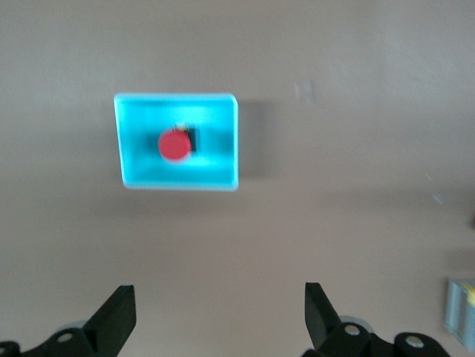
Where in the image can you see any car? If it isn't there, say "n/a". n/a
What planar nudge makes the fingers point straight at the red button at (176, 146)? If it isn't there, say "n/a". 6.4 cm to the left, 8.8 cm up.
